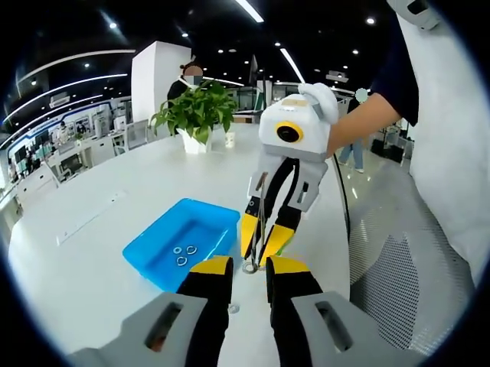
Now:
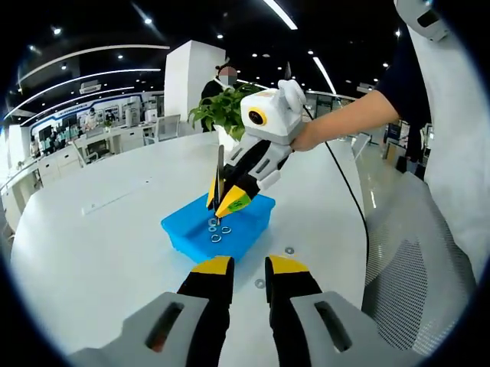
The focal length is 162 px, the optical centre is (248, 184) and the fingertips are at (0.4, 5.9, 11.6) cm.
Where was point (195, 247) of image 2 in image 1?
[161, 273]
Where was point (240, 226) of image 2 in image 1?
[206, 244]
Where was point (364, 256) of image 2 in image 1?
[347, 256]
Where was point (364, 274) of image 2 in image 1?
[348, 275]
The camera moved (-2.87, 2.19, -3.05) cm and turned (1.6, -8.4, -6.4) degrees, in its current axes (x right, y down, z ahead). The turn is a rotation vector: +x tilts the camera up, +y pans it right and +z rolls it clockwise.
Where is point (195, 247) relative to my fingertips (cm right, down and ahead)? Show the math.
In image 1: (161, 273)
Lens distortion: too large to triangulate
Estimated depth: about 17.9 cm
Right of the camera: about -6.4 cm
Down from the camera: about 7.7 cm
From the fingertips = (right, down, depth) - fingertips = (-6.4, 7.7, 17.9) - (0.4, 5.9, 11.6) = (-6.8, 1.8, 6.3) cm
Would the fingertips close on that exact spot? no
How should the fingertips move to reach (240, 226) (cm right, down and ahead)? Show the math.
In image 1: (206, 244)
Lens distortion: too large to triangulate
Estimated depth: about 29.5 cm
Right of the camera: about -1.4 cm
Down from the camera: about 7.9 cm
From the fingertips = (right, down, depth) - fingertips = (-1.4, 7.9, 29.5) - (0.4, 5.9, 11.6) = (-1.8, 2.0, 17.9) cm
Would the fingertips close on that exact spot? no
